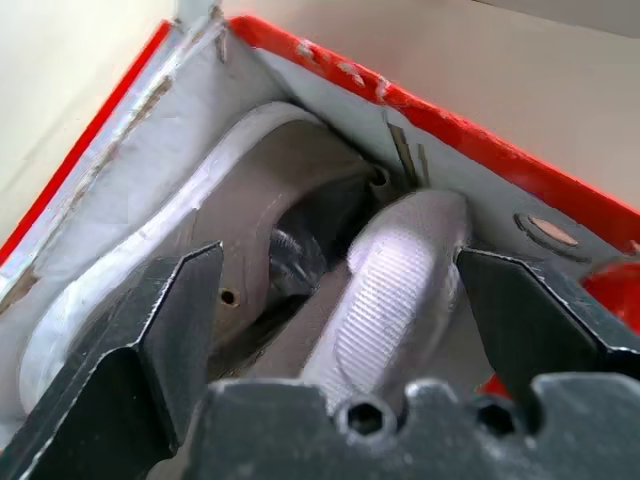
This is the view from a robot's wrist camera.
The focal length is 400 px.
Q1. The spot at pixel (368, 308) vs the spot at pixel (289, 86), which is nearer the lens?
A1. the spot at pixel (368, 308)

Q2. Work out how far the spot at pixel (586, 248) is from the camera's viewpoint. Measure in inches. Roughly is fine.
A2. approximately 4 in

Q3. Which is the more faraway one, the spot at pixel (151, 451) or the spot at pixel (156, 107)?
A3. the spot at pixel (156, 107)

